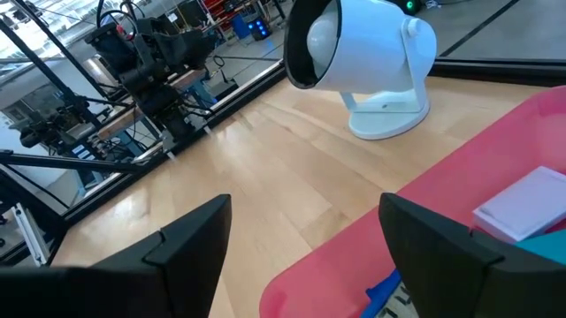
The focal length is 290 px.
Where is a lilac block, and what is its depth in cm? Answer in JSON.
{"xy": [523, 209], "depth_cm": 19.2}
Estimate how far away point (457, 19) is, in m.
2.577
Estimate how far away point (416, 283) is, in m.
0.083
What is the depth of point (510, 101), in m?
0.299
